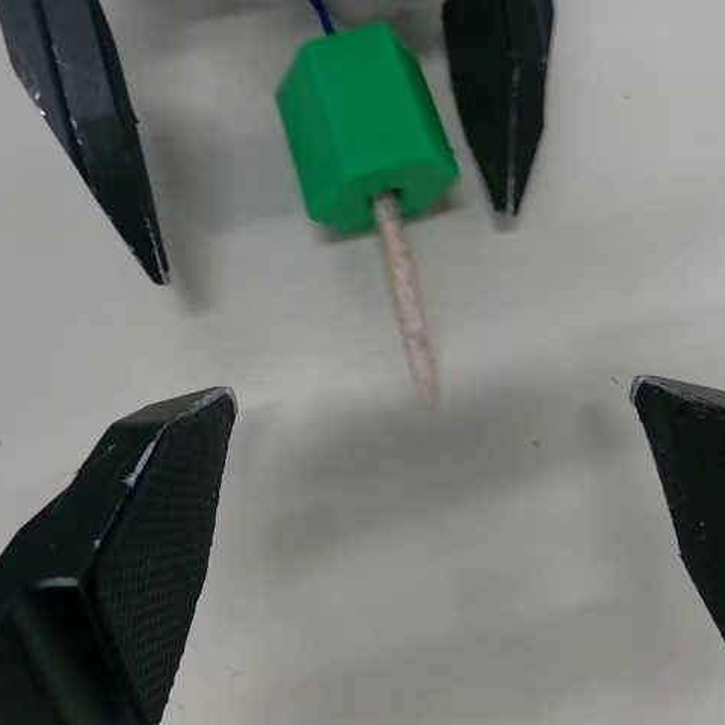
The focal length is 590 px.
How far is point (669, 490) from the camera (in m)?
0.093
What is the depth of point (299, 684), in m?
0.106
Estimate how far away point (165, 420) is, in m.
0.076
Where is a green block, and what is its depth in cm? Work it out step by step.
Location: (367, 136)
Edges: (340, 34), (383, 192)
Size in pixels = √((383 - 340)² + (192 - 34)²) = 164 px
Physical size ≈ 3.2 cm
Depth = focal length × physical size / size in pixels = 590 × 3.2 / 164 = 11.5 cm
